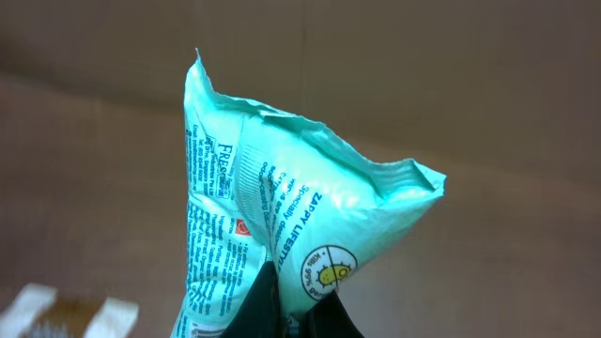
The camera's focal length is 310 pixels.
Question: The spot at 108,181 and the spot at 355,50: distance? Answer in inches.
Answer: 17.0 inches

Question: Distance of the spot at 130,38 from the lens? Answer in inches.
Answer: 18.6 inches

Question: Can you see whether the spot at 305,276 or the spot at 355,50 is farther from the camera?
Answer: the spot at 355,50

Question: Can you estimate how far the spot at 305,276 is from the spot at 381,281? Answer in inches.
Answer: 15.2 inches

Question: Tell me the distance from the viewpoint to the spot at 57,73. Answer in inches.
Answer: 22.9 inches

Question: Find which of the spot at 108,181 and the spot at 381,281 lies farther from the camera.
Answer: the spot at 108,181

